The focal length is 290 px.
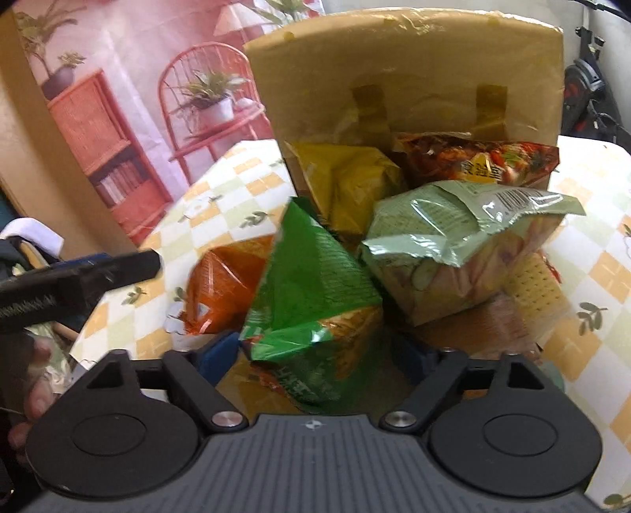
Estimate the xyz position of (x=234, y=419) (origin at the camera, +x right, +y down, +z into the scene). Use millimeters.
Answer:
(-18, 35, 57)

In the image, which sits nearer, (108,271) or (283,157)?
(108,271)

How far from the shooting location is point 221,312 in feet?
0.636

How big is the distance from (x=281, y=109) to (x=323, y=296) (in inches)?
8.63

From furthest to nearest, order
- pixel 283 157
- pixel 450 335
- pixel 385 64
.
1. pixel 283 157
2. pixel 385 64
3. pixel 450 335

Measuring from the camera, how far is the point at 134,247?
3.061ft

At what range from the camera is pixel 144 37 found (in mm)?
636

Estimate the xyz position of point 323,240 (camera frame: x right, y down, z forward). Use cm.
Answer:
(0.5, -1.0, 13.9)

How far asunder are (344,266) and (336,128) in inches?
7.22

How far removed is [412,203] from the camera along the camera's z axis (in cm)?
14.5

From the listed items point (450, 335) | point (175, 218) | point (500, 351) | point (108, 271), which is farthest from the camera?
point (175, 218)

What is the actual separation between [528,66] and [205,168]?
3.532ft

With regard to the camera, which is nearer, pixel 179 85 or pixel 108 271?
pixel 108 271

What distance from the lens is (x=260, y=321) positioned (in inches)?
4.99

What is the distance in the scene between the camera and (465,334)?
16.9 centimetres

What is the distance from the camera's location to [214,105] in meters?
0.942

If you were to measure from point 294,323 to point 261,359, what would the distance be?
21mm

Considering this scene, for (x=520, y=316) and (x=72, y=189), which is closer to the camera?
(x=520, y=316)

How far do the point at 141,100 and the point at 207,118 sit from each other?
0.873ft

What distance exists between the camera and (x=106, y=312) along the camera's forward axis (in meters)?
0.348

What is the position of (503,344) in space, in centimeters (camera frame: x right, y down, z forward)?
(12.1, 5.3, 15.4)

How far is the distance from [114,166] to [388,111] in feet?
3.009

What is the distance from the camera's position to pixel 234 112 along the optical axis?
3.315 ft
